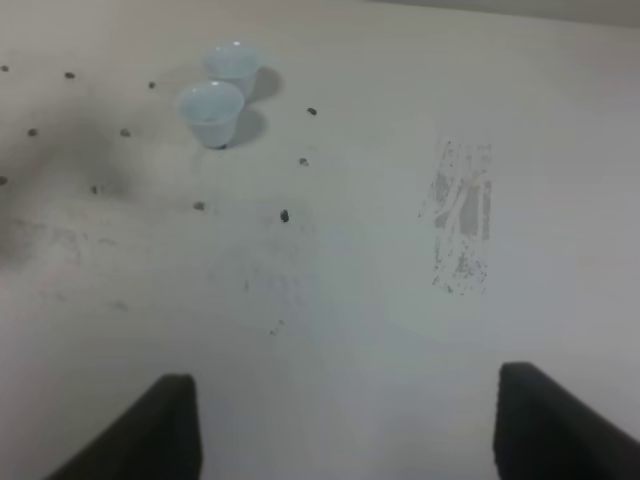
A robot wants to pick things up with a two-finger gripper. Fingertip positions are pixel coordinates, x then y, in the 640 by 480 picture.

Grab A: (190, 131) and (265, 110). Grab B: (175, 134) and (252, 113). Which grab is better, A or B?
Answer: B

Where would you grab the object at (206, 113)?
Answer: [[169, 131], [257, 118]]

